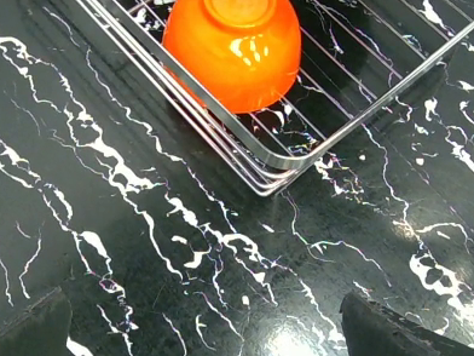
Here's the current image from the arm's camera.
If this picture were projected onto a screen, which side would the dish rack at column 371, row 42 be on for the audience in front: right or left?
right
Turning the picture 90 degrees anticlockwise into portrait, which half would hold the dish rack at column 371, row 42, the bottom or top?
top
